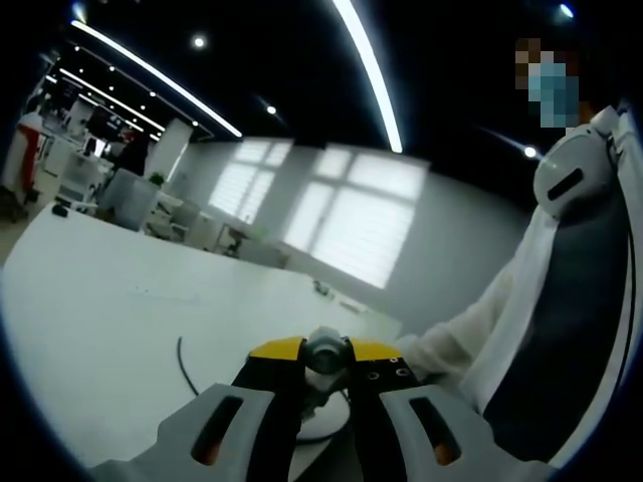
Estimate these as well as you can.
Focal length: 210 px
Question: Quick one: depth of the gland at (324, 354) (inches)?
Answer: 3.8in

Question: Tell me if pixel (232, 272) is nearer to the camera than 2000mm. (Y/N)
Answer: Y

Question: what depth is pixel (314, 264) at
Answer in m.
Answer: 2.707m

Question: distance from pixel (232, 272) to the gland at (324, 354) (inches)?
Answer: 44.3in

